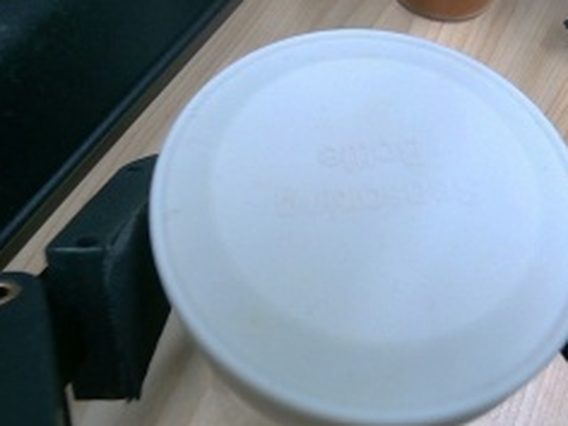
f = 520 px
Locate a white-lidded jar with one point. (371,222)
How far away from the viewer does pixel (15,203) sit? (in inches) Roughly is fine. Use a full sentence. Pixel (15,203) has a depth from the camera of 9 inches.
